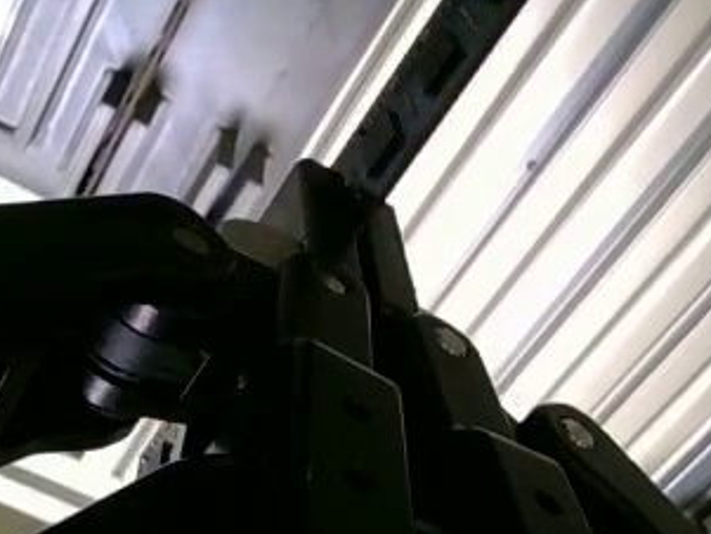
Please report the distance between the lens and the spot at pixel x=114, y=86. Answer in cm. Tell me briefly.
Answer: In this image, the depth of the spot at pixel x=114, y=86 is roughly 26.5 cm.
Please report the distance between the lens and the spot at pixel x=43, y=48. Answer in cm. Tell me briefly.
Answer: In this image, the depth of the spot at pixel x=43, y=48 is roughly 25.1 cm.
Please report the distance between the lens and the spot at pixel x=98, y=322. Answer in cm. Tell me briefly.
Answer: In this image, the depth of the spot at pixel x=98, y=322 is roughly 9.8 cm.
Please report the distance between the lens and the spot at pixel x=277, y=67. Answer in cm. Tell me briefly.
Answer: In this image, the depth of the spot at pixel x=277, y=67 is roughly 26.7 cm.
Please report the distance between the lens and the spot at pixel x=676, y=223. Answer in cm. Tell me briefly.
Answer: In this image, the depth of the spot at pixel x=676, y=223 is roughly 30.4 cm.
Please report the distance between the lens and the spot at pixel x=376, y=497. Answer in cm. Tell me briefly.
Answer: In this image, the depth of the spot at pixel x=376, y=497 is roughly 8.0 cm.
